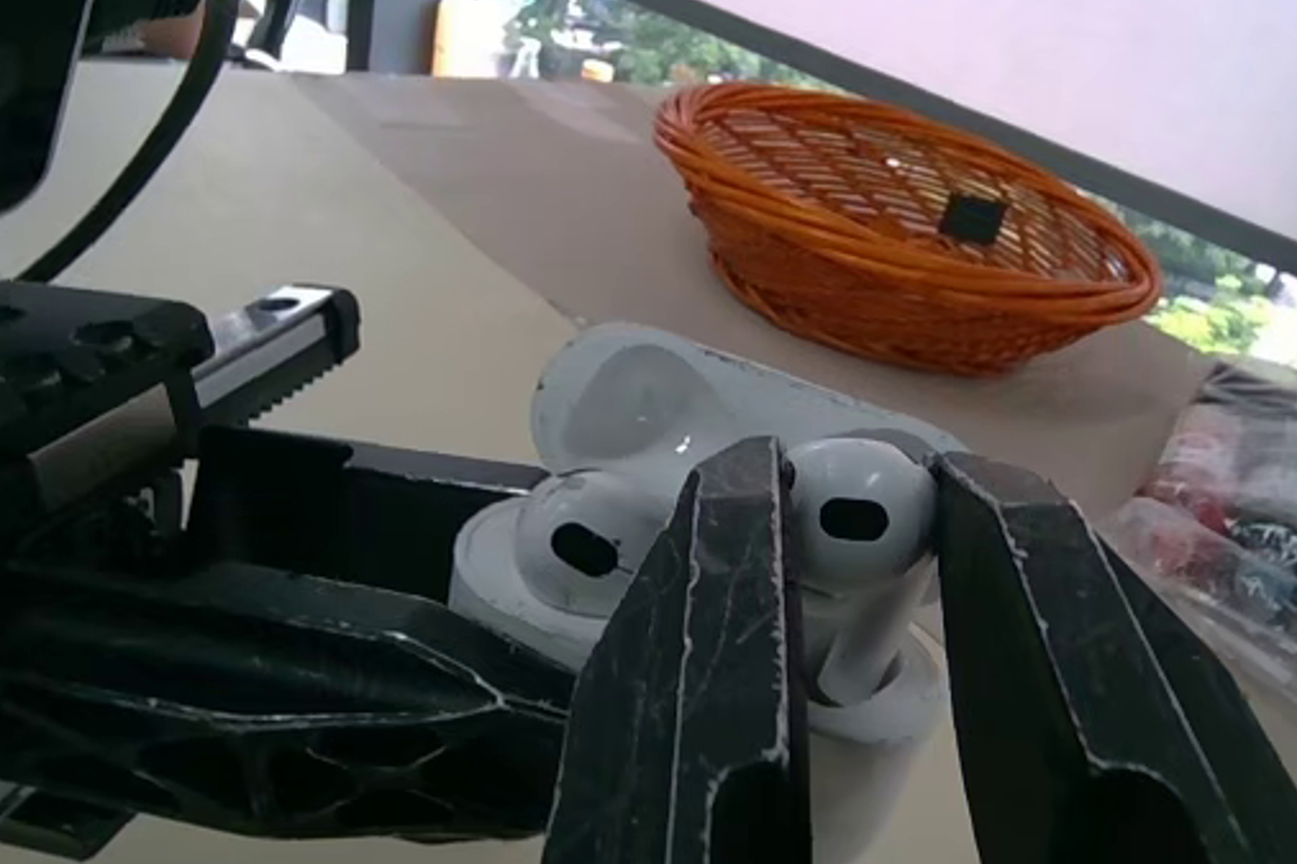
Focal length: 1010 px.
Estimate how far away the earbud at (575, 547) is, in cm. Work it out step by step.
Physical size ≈ 1.5 cm
Edges: (548, 600), (614, 475)
Size in the image = √((614 - 548)² + (600 - 475)²) = 141 px
Depth = focal length · physical size / size in the image = 1010 · 1.5 / 141 = 10.7 cm
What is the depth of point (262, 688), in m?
0.10
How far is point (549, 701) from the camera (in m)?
0.10
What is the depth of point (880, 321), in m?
0.45
